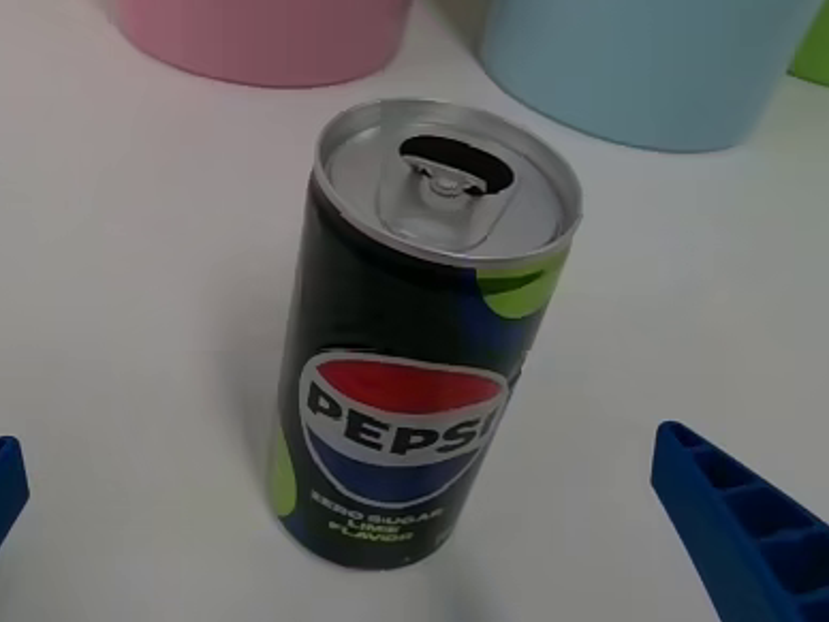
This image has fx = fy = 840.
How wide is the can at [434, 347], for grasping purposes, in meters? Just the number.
0.049
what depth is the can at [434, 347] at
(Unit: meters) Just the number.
0.153
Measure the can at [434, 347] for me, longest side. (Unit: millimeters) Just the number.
110
